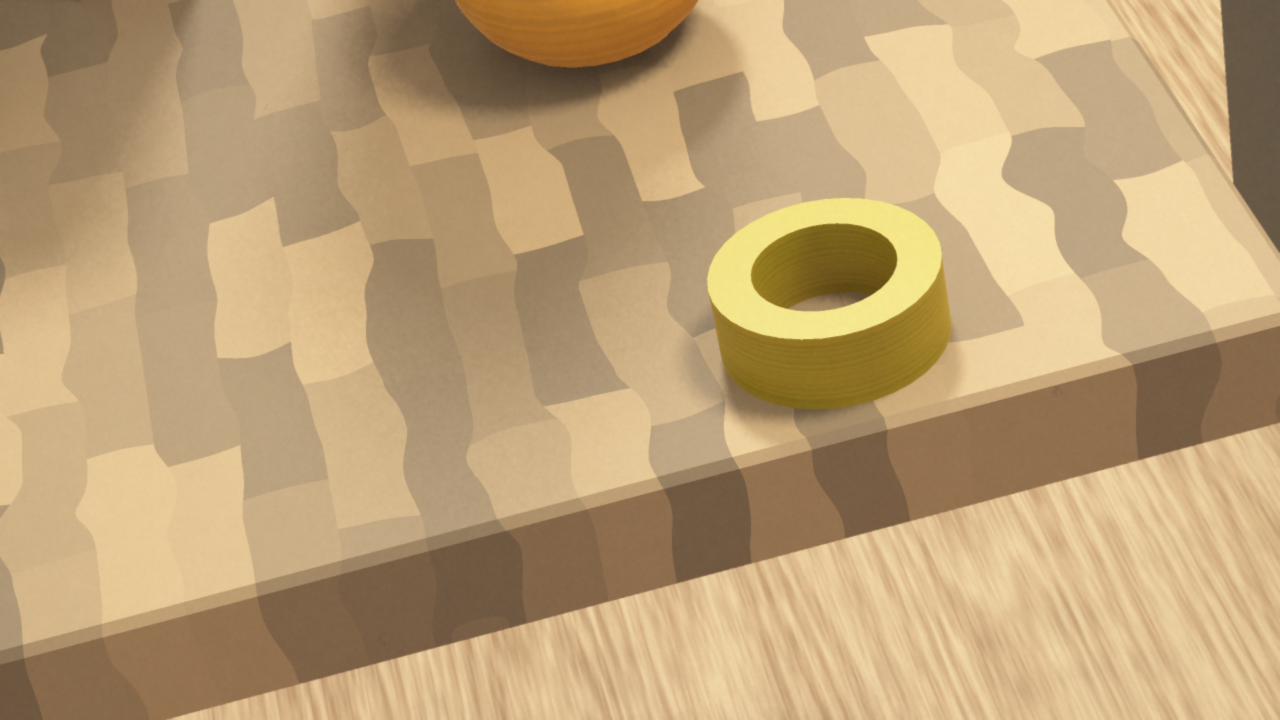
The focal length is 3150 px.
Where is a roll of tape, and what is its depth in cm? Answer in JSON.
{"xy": [839, 339], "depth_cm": 66.0}
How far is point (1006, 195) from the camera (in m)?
0.722
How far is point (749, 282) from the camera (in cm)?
68.0
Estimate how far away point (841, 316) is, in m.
0.665
